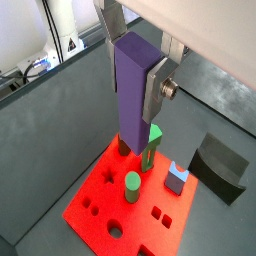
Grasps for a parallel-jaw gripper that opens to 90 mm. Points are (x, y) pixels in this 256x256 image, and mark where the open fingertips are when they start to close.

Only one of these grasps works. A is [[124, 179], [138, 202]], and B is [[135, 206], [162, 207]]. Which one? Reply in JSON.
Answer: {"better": "A", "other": "finger_hits_object"}

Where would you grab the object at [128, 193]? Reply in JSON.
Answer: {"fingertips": [[120, 188], [144, 191]]}

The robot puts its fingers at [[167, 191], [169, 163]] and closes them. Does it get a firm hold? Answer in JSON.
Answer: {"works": false, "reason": "blocked"}

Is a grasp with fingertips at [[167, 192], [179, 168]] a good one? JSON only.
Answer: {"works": true}

